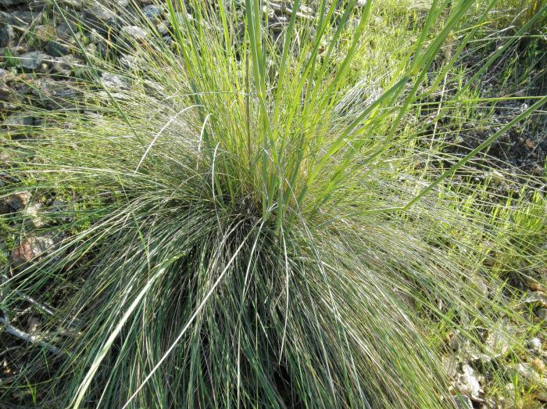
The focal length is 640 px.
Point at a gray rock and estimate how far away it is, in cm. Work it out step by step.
Position in the image: (31, 249)
Opposite edges: (11, 261), (53, 238)
Size in the image = sqrt((53 - 11)^2 + (261 - 238)^2) = 48 px
Real size: about 8.0 cm
Depth = focal length * real size / size in the image = 640 * 8.0 / 48 = 106.7 cm
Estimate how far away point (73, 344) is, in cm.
92.8
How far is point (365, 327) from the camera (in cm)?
92.8
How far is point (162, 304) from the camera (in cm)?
92.5
